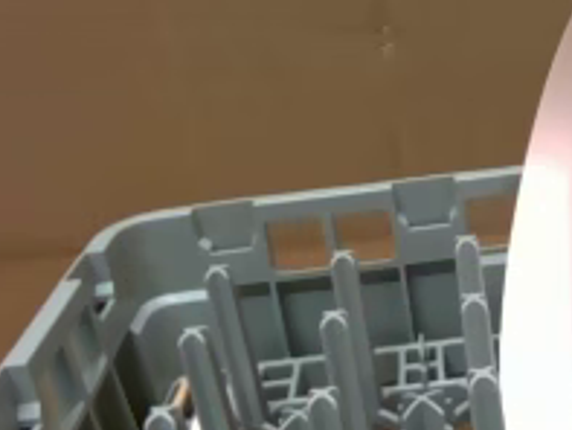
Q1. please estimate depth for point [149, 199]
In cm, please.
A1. 69.7 centimetres.

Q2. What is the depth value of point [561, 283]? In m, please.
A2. 0.378 metres.

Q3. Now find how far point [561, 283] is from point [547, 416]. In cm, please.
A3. 6.7 centimetres.

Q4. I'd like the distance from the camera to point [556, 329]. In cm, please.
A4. 36.6 centimetres.

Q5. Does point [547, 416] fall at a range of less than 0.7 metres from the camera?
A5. Yes.

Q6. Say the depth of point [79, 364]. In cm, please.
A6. 39.2 centimetres.

